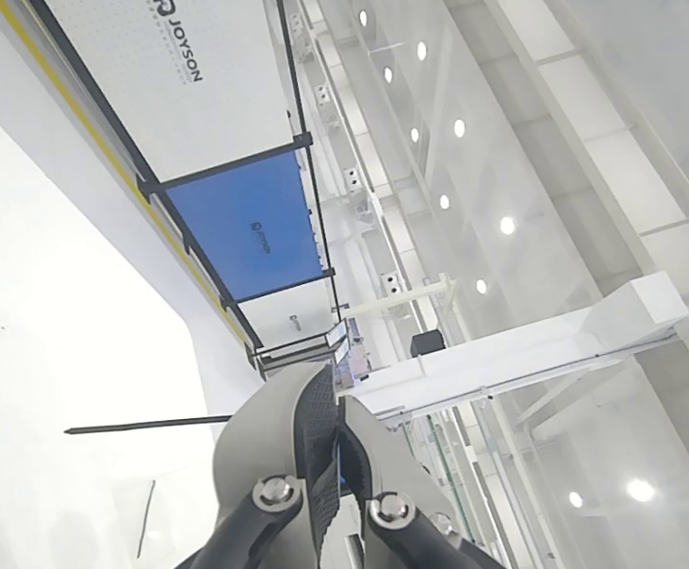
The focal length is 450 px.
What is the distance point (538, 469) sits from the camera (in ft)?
14.02

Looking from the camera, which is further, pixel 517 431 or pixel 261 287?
pixel 517 431

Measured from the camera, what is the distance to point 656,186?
312.5cm

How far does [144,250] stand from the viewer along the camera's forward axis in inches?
85.73

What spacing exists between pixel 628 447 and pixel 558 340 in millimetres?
1122

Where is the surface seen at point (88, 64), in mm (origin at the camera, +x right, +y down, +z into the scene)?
(-1059, -879, 2013)

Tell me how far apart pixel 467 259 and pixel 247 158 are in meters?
3.21

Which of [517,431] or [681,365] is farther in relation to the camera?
[517,431]

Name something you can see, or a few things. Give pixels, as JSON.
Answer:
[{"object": "black zip tie", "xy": [145, 426]}]

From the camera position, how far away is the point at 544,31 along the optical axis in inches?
151.90

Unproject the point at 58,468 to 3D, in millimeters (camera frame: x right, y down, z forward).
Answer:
(-233, 145, 317)

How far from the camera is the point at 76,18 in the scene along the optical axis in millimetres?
1900

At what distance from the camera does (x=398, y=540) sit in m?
0.07

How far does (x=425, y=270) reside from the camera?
5563 mm

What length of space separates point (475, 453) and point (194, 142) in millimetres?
4091

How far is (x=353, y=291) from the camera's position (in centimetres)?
509.7

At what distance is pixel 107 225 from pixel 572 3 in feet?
12.10

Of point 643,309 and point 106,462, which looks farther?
point 643,309
